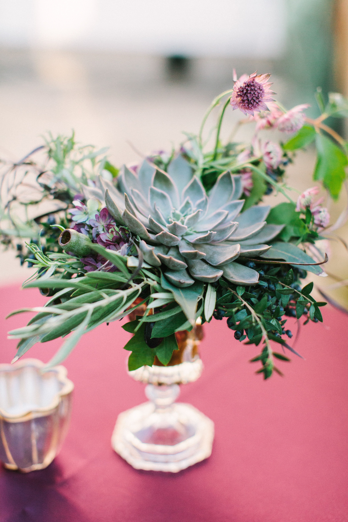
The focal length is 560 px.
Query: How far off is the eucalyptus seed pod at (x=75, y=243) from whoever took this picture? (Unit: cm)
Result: 37.9 centimeters
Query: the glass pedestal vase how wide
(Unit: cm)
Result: 8.7 centimeters
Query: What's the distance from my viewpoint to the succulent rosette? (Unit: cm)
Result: 42.2 centimeters
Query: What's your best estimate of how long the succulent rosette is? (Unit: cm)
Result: 13.3 centimeters
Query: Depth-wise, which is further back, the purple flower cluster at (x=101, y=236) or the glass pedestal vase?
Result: The glass pedestal vase
